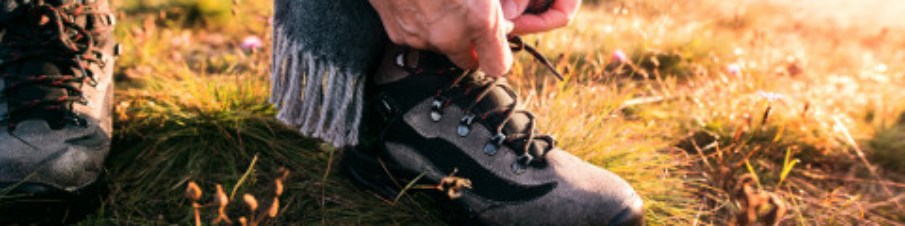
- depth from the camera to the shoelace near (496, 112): 24.8 inches
